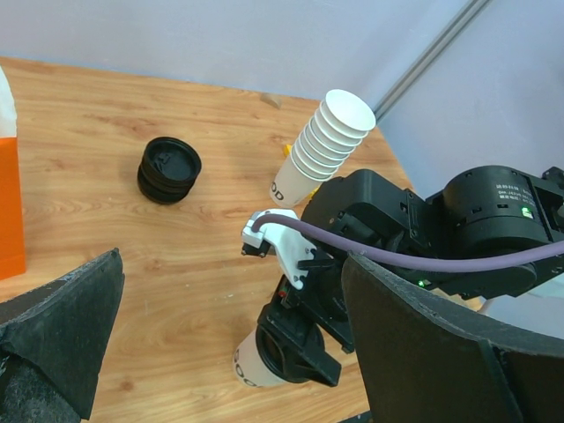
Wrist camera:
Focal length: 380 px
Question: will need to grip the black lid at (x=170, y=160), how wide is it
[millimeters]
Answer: ~86 millimeters

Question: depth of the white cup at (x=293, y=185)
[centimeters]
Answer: ~68.4 centimeters

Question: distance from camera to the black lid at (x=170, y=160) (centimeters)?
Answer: ~61.0 centimeters

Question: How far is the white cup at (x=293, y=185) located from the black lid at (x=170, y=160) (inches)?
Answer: ~8.7 inches

